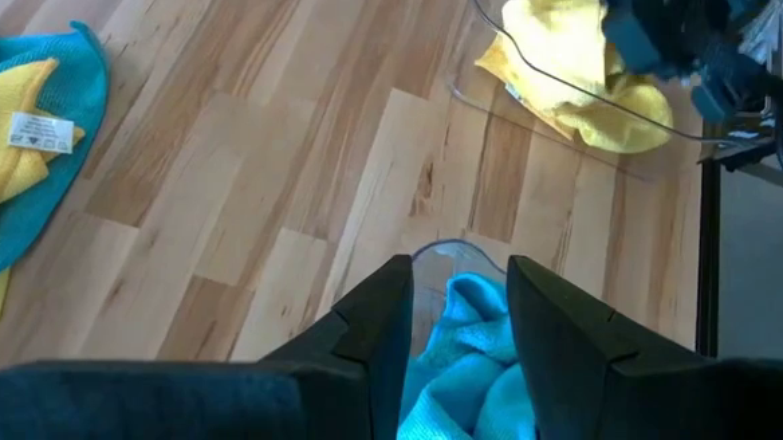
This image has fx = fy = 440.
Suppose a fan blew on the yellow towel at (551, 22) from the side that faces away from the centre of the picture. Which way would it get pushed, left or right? Left
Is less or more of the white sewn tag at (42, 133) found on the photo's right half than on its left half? Less
